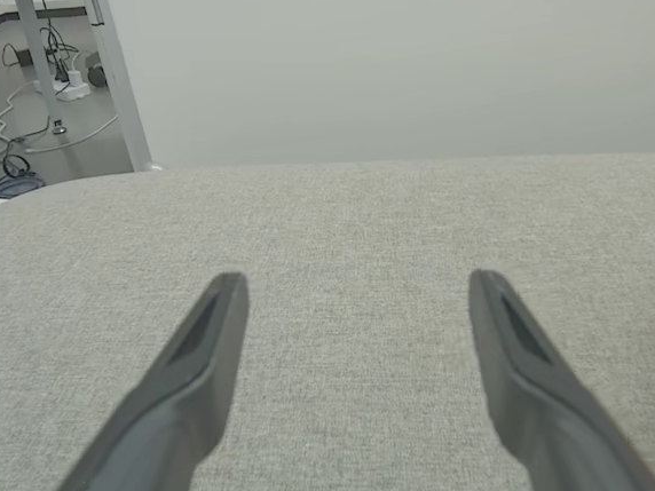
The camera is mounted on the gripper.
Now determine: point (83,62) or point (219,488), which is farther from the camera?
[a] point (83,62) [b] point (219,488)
a

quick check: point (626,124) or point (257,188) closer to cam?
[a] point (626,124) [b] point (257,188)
b

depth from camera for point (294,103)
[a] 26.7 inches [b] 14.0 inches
a

